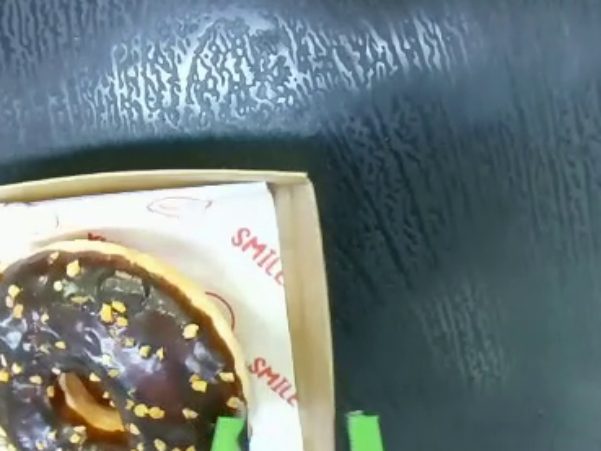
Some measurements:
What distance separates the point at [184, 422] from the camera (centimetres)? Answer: 14.3 centimetres
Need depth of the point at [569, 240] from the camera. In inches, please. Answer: 6.6 inches
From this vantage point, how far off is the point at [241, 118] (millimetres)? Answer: 163 millimetres
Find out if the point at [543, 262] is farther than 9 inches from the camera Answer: No
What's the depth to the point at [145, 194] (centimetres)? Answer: 14.0 centimetres
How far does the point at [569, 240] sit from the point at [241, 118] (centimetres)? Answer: 10.4 centimetres
